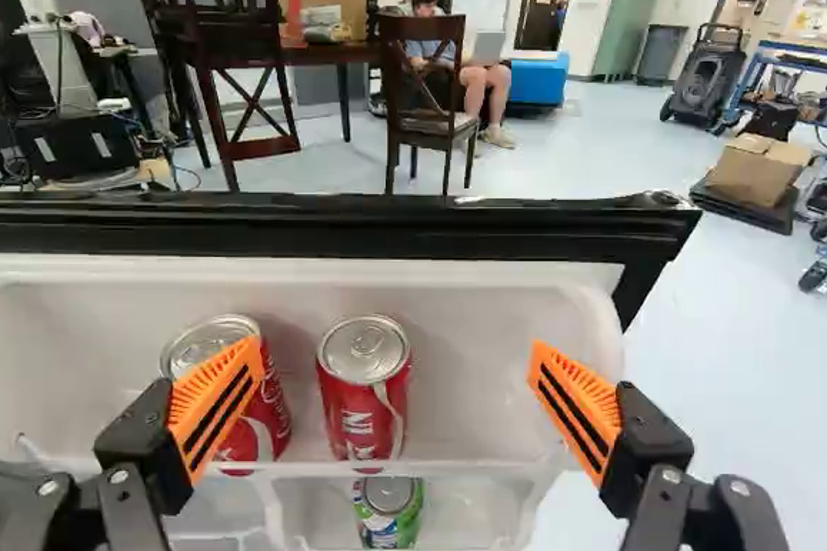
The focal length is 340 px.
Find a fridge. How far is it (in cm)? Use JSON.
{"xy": [66, 300], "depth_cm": 20.9}
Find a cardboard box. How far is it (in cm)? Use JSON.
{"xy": [754, 170], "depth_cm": 188.7}
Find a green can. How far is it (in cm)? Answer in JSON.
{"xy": [387, 503], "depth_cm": 29.3}
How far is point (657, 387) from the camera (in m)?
1.014
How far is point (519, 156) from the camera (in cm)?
269.5
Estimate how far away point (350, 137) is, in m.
2.991
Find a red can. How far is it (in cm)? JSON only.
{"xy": [364, 353], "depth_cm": 19.4}
